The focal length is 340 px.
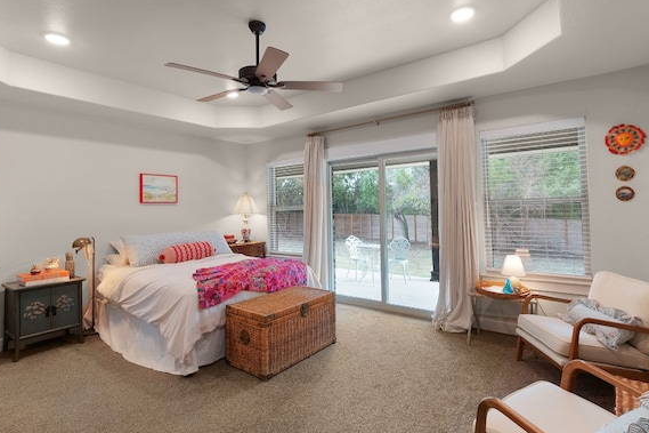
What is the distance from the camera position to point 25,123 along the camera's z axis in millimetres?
3659

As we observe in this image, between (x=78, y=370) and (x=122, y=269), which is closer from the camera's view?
(x=78, y=370)

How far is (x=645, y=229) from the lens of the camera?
2899mm

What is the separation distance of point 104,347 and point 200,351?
1309 mm

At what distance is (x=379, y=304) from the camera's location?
4612 millimetres

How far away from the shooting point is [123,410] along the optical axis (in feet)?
7.72

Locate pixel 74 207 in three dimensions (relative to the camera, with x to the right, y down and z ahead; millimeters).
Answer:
(-2924, -110, 4006)

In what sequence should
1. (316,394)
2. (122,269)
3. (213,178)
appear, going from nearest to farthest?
(316,394), (122,269), (213,178)

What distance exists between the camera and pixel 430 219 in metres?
4.20

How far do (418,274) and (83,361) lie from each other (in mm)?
3677

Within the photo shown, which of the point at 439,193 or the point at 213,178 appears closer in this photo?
the point at 439,193

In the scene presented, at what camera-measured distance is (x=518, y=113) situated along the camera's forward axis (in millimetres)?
3478

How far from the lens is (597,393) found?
2.36 meters

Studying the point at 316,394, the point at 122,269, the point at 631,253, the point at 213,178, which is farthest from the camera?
the point at 213,178

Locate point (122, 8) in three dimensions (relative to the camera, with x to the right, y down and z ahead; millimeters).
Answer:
(-1488, -1534, 2490)

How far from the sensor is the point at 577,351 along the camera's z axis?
2.29 metres

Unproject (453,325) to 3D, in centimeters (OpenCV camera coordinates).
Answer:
(141, 118, 369)

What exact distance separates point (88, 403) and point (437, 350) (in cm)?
286

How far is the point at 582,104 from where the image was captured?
3.14m

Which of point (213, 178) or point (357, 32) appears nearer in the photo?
point (357, 32)

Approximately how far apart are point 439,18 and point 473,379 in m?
2.87

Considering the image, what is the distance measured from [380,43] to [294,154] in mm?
2522

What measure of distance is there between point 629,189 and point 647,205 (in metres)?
0.19
